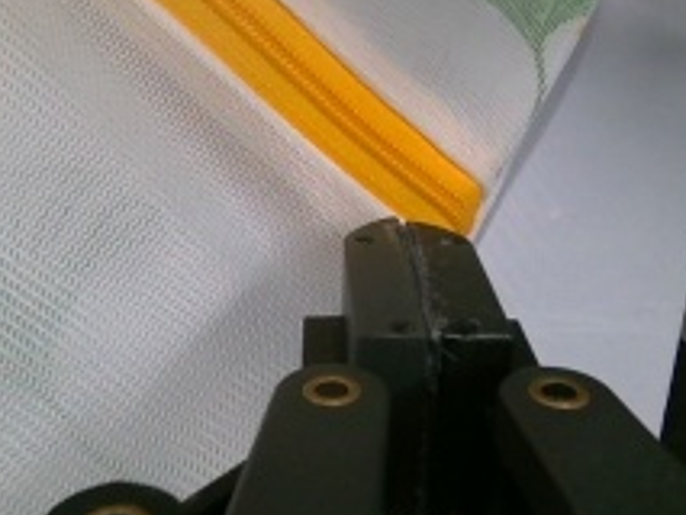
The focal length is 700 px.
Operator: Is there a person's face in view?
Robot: No
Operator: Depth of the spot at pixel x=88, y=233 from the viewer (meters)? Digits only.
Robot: 0.105
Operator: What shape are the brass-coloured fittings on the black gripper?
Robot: Round rings
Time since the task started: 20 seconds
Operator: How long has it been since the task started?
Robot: 20 seconds
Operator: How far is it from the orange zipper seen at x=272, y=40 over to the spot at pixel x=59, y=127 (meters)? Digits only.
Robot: 0.041
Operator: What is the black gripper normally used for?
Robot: Grasping and holding objects
